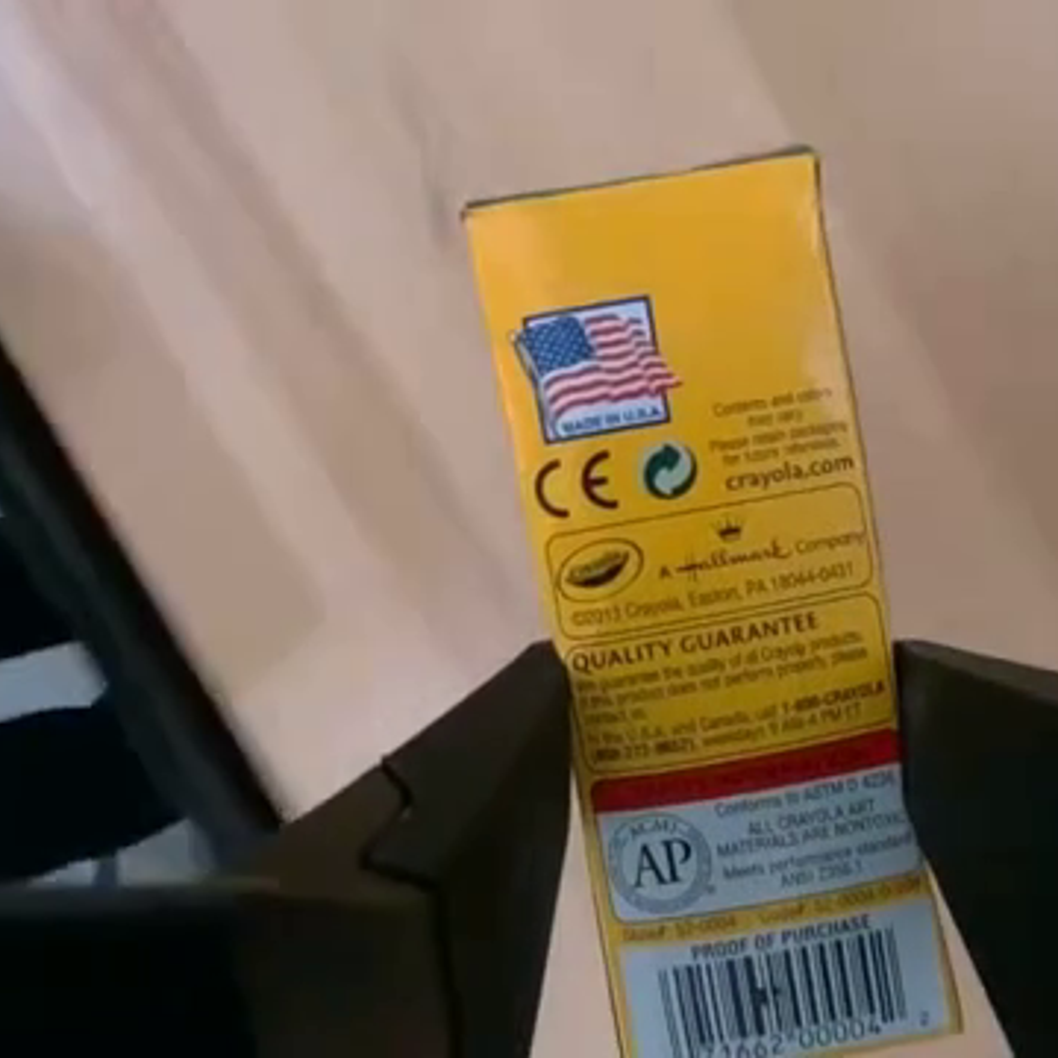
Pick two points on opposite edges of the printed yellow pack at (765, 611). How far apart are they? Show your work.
Real size ≈ 3.2 cm
Edge pixels: (559, 645), (881, 592)
Size in the image = √((881 - 559)² + (645 - 592)²) = 326 px
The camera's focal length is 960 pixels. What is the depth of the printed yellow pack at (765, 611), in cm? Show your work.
Depth = focal length · real size / size in the image = 960 · 3.2 / 326 = 9.4 cm
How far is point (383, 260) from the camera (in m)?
0.184
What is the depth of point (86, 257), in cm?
21.0
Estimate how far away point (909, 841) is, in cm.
9.6
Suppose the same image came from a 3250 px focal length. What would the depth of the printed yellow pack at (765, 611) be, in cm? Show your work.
Depth = focal length · real size / size in the image = 3250 · 3.2 / 326 = 31.9 cm
